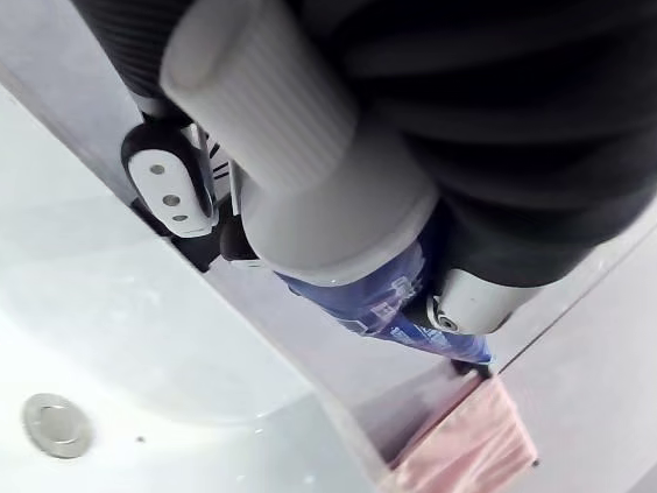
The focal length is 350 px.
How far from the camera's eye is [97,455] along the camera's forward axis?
0.835ft

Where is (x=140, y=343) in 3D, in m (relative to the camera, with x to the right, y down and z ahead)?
(-0.157, 0.081, 0.292)

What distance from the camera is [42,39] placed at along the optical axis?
0.321 metres

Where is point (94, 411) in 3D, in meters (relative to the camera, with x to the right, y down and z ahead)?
(-0.181, 0.128, 0.269)

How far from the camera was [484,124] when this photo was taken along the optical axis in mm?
49

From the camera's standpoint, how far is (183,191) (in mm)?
101

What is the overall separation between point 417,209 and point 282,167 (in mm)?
25

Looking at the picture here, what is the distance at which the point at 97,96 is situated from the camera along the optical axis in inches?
13.65

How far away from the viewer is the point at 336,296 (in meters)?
0.084

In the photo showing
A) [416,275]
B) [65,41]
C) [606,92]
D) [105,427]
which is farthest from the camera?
[65,41]

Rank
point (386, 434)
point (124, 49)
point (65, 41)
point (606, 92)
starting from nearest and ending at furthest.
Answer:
point (606, 92)
point (124, 49)
point (65, 41)
point (386, 434)

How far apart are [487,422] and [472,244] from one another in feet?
2.229

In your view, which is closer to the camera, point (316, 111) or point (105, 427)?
point (316, 111)

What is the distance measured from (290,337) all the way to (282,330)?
1.8 cm

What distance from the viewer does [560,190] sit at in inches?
2.01

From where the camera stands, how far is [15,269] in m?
0.248

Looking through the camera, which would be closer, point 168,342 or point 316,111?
point 316,111

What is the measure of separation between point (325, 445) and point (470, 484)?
48.2 centimetres

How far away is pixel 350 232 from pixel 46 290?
11.26 inches

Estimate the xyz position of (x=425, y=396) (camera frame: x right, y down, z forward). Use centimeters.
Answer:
(17.7, 27.4, 62.9)

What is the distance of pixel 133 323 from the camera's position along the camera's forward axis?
0.288m

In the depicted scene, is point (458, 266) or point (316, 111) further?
point (458, 266)

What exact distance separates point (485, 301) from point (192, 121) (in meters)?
0.084
